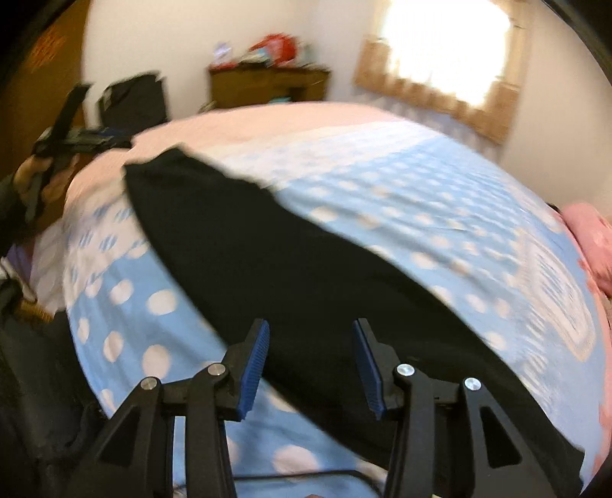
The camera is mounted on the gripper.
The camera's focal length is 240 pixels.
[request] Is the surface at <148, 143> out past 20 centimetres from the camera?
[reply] yes
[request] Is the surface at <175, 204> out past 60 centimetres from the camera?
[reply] no
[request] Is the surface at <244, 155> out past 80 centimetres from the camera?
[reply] no
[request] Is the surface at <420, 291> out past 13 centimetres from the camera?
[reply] yes
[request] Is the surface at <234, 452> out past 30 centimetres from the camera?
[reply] no
